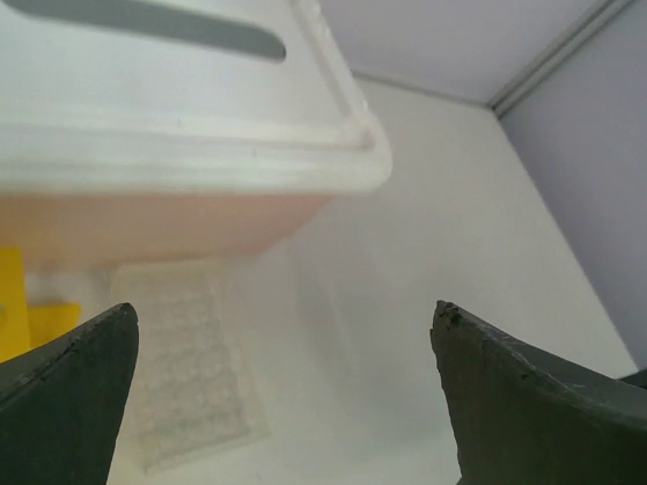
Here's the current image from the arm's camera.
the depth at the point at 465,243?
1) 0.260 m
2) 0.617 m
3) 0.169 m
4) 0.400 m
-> 2
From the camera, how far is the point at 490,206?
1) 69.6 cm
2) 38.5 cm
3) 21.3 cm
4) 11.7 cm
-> 1
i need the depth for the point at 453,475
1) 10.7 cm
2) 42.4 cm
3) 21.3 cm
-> 2
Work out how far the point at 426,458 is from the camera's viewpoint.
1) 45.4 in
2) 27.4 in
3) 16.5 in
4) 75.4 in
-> 3
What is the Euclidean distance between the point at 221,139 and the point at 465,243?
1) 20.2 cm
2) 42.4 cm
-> 2
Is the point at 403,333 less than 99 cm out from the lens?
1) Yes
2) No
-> 1
